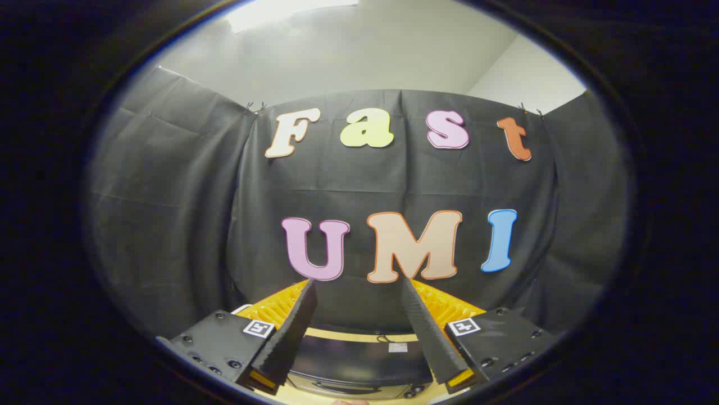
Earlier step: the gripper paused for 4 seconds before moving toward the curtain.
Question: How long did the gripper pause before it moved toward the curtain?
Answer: 4 seconds

Question: Depth check: is point column 405, row 256 in front of point column 294, row 125 from the camera's point of view?
Answer: Yes

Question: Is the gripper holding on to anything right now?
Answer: No, there is nothing held between its fingers.

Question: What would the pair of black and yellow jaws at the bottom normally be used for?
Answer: They are normally used for gripping and picking up objects.

Question: Please estimate how far point column 402, row 217 lies from the square black-and-white marker at pixel column 258, row 328.
Answer: 61.6 cm

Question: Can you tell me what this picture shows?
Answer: A fisheye view past two black and yellow gripper fingers shows colourful letters spelling "Fast UMI" on a black curtain.

